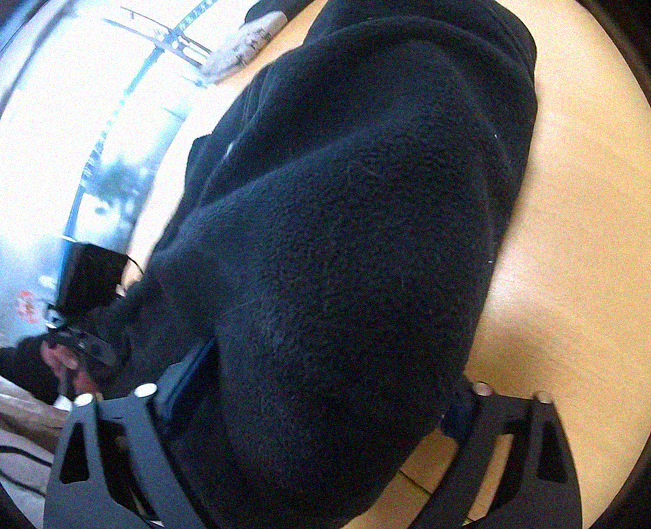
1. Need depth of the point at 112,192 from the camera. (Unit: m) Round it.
1.3
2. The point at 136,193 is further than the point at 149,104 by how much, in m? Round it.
0.3
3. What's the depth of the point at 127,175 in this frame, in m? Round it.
1.4
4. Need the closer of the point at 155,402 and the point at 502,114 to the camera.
point at 155,402
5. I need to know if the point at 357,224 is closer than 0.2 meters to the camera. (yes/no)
Yes
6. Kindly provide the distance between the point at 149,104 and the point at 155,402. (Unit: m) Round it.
2.0
